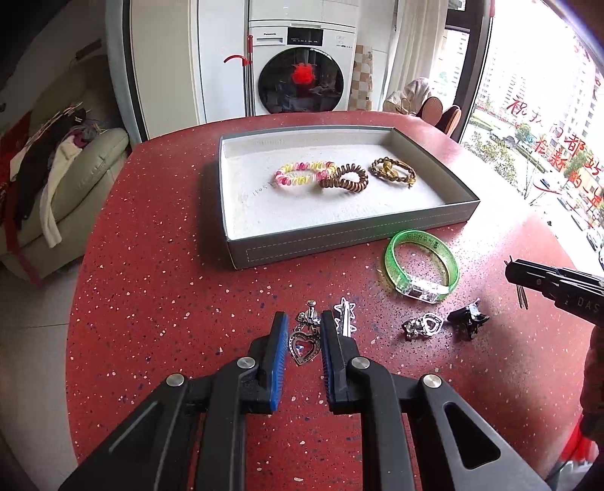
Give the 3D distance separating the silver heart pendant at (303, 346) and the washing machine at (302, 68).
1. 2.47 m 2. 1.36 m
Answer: 2
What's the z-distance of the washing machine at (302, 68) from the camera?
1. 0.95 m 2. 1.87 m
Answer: 1
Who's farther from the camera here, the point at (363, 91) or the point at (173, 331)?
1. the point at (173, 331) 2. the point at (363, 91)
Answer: 2
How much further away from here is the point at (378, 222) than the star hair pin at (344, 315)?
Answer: 0.03 m.
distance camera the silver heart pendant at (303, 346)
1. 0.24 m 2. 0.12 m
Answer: 2
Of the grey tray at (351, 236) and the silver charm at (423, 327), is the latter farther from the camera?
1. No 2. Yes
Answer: 1
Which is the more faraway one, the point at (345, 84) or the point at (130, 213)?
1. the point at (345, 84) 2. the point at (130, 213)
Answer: 1
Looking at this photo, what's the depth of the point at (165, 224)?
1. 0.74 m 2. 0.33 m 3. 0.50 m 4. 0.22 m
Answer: 4
